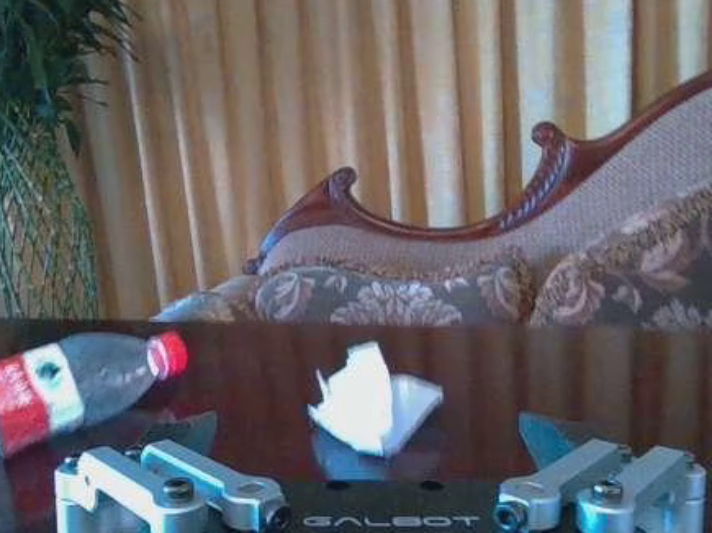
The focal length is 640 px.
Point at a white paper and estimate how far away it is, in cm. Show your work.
Pixel: (372, 407)
Opposite edges: (332, 374), (414, 430)
Apparent span = √((414 − 332)² + (430 − 374)²) = 99 px
Physical span ≈ 6.2 cm
Depth = focal length × physical span / apparent span = 640 × 6.2 / 99 = 40.1 cm
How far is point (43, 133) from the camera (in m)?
2.06
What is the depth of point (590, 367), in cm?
47.8
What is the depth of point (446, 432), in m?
0.40
